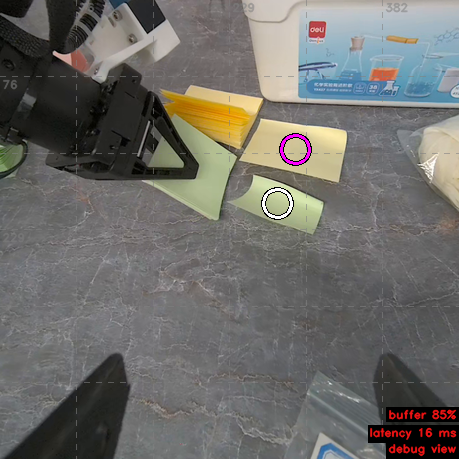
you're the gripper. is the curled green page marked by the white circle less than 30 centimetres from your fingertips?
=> Yes.
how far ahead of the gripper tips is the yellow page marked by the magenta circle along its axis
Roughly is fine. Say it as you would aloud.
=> Twenty-six centimetres.
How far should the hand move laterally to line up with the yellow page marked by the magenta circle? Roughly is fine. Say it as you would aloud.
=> Five centimetres right.
